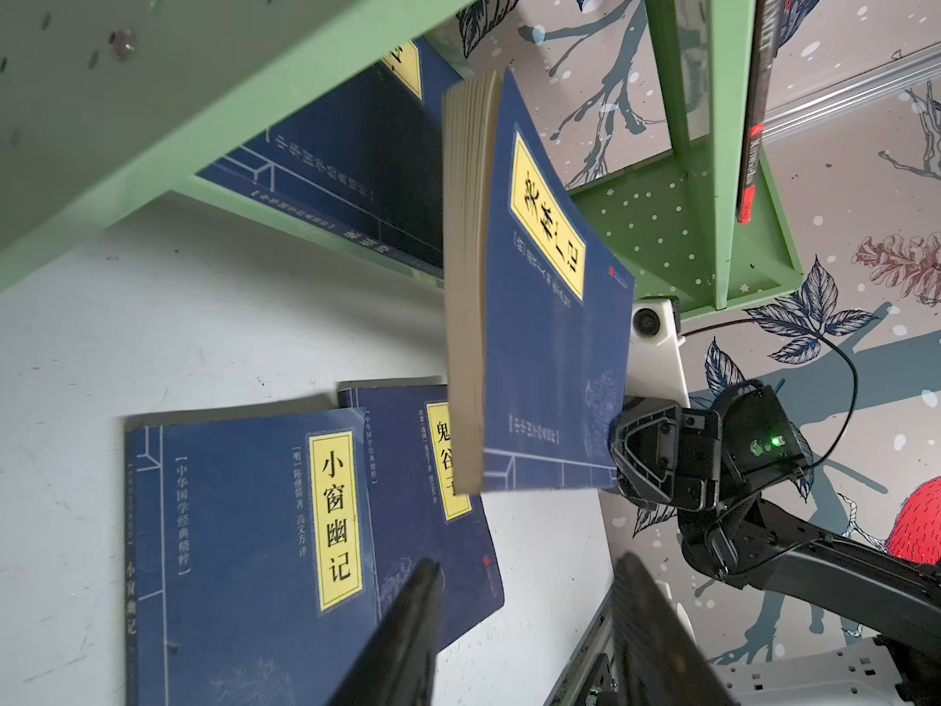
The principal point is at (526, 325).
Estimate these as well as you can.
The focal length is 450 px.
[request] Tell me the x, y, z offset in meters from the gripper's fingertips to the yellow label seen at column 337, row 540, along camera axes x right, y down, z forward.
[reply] (-0.116, 0.076, 0.180)
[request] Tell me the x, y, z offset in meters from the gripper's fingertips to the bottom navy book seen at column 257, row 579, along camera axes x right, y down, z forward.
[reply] (-0.138, 0.074, 0.135)
